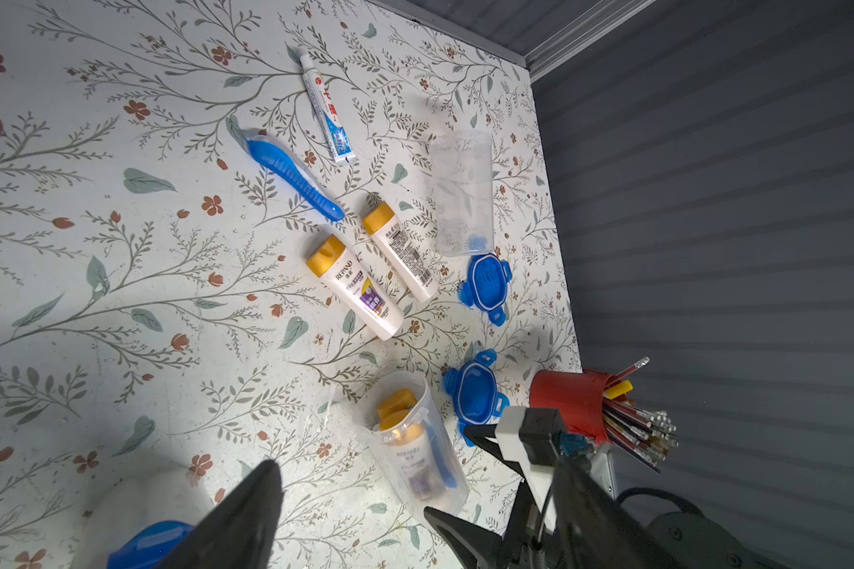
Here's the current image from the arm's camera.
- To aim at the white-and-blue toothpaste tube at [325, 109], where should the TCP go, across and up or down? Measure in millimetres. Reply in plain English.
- Getting the TCP in line with the white-and-blue toothpaste tube at [325, 109] takes 90 mm to the left and 92 mm up.
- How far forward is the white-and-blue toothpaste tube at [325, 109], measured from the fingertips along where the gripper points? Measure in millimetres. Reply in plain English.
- To be level with the white-and-blue toothpaste tube at [325, 109], the gripper must still advance 318 mm.
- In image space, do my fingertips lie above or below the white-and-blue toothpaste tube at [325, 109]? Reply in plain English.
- The fingertips appear below the white-and-blue toothpaste tube at [325, 109] in the frame.
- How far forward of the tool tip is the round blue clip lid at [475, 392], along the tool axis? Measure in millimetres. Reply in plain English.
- The round blue clip lid at [475, 392] lies ahead of the gripper tips, along the gripper axis, by 285 mm.
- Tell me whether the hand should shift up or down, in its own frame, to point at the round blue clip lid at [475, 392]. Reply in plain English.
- To aim directly at the round blue clip lid at [475, 392], the end effector must shift, in its own frame, down.
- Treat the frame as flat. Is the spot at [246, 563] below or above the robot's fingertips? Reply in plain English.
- The spot at [246, 563] appears below the robot's fingertips in the frame.
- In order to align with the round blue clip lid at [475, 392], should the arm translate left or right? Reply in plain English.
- With respect to the fingers, the round blue clip lid at [475, 392] is located on the right.
